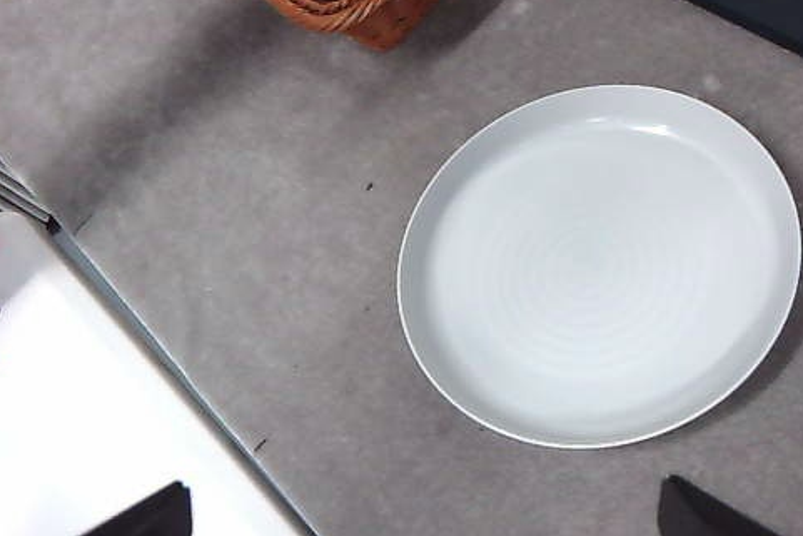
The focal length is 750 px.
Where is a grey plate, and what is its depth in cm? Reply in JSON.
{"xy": [600, 266], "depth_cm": 36.4}
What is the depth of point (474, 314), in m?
0.378
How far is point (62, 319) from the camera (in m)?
0.484
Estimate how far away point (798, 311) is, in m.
0.327
